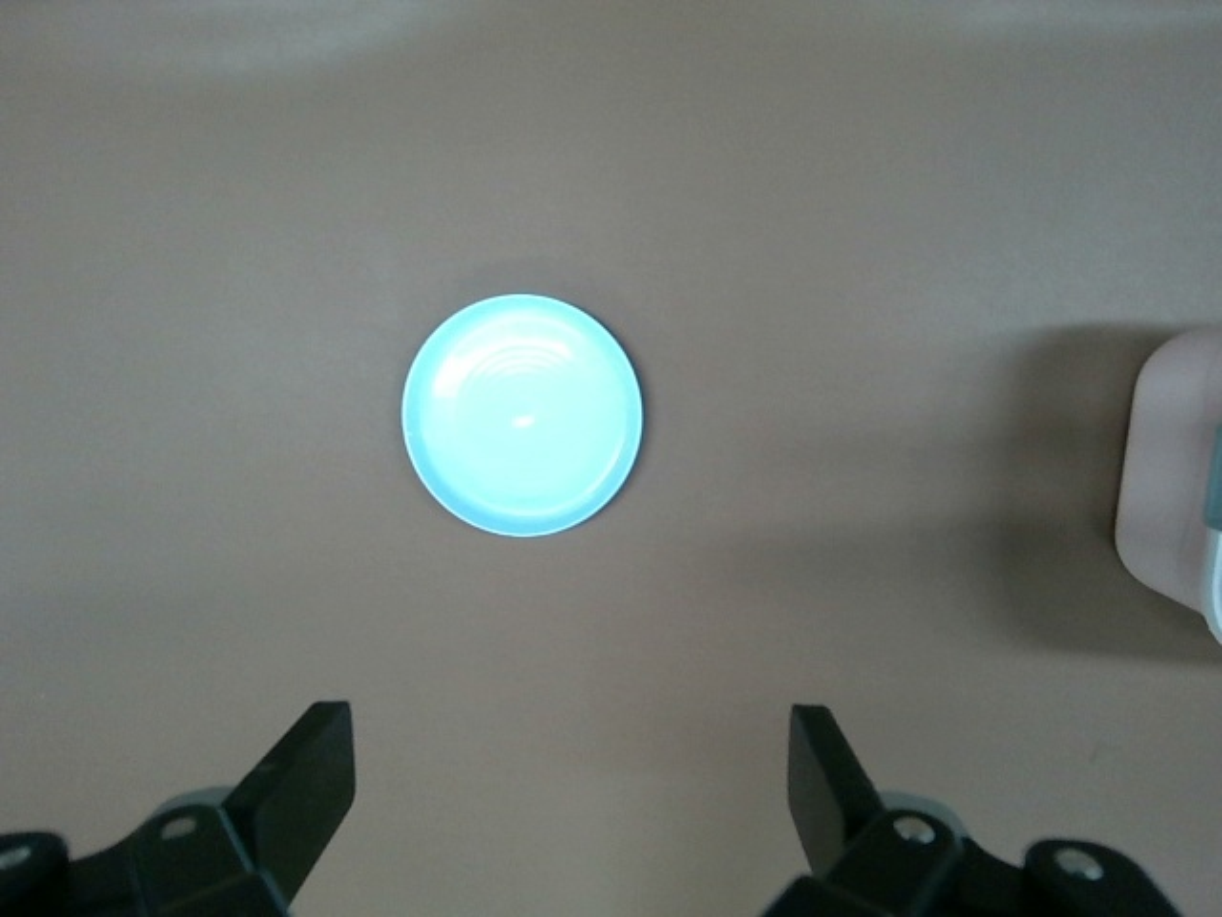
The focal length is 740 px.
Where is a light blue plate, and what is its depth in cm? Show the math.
Pixel: (524, 411)
Edge pixels: (523, 295), (523, 535)
Size in the image = 535 - 295 = 240 px
Physical size ≈ 18.6 cm
Distance = focal length · physical size / size in the image = 740 · 18.6 / 240 = 57.4 cm
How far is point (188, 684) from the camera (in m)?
0.631
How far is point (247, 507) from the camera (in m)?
0.610
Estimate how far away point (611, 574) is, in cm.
59.7
